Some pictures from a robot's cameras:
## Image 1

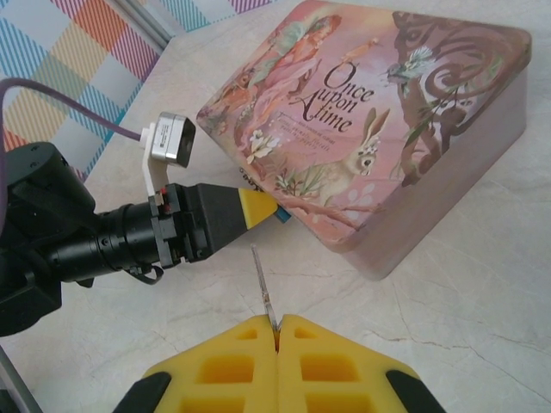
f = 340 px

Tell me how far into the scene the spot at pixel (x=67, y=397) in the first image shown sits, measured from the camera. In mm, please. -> 408
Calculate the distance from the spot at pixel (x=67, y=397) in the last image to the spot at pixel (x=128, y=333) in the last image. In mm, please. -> 113
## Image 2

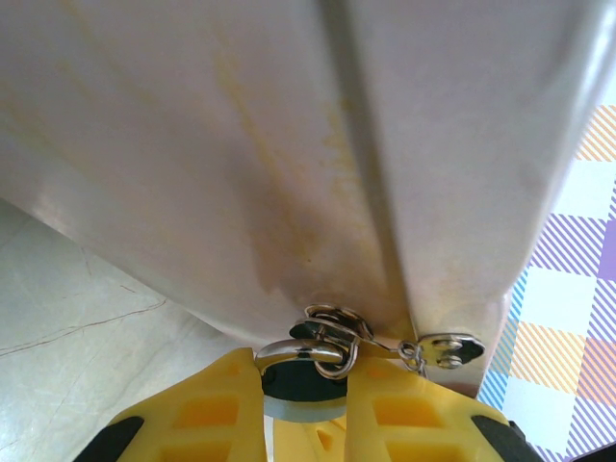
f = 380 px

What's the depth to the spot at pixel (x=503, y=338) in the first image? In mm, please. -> 208
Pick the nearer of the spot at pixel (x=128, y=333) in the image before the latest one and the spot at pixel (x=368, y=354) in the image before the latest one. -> spot at pixel (x=368, y=354) in the image before the latest one
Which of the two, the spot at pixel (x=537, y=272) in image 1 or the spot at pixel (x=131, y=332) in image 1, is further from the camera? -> spot at pixel (x=131, y=332) in image 1
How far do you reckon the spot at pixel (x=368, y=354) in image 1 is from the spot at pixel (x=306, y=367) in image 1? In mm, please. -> 13
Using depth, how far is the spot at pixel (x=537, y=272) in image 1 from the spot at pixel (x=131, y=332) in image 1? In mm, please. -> 399
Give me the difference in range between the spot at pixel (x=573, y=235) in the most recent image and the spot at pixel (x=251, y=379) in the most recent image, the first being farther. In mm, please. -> 499
